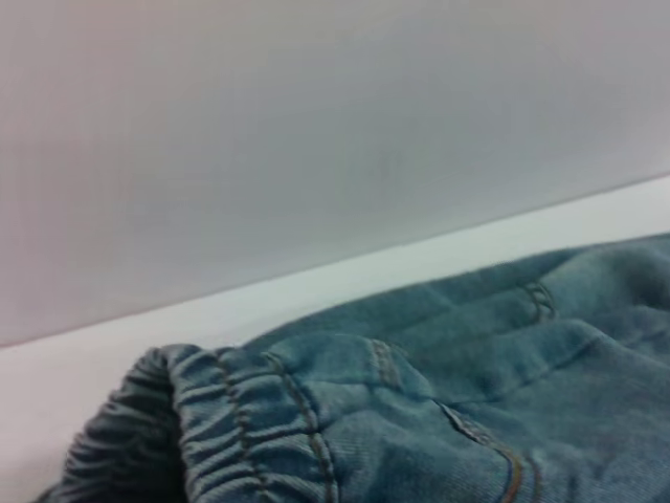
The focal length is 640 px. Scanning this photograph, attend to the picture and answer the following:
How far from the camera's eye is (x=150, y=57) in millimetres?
223

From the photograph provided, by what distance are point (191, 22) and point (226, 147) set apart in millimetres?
59

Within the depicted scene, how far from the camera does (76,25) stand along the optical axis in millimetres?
204

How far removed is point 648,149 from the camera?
46.5cm

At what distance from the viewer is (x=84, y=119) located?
229 millimetres

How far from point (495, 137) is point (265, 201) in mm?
141

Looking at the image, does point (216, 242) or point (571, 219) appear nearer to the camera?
point (216, 242)

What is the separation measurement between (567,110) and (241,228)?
0.677 feet

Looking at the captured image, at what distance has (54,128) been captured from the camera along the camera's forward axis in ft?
0.740

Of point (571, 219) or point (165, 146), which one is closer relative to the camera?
point (165, 146)

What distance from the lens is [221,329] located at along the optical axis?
31.0 centimetres

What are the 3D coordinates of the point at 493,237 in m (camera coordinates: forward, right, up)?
(0.413, 0.106, 0.011)

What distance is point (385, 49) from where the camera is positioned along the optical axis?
27.3cm

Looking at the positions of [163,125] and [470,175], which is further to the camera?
[470,175]

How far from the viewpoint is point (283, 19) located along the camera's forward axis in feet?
0.781

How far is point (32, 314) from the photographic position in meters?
0.280

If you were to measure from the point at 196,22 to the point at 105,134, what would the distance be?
0.175 ft

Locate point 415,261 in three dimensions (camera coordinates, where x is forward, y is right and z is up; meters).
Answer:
(0.378, 0.051, -0.004)

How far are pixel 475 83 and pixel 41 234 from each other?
0.211m

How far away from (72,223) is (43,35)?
0.082 m

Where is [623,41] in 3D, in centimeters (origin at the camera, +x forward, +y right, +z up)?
(35.1, 16.0, 11.6)
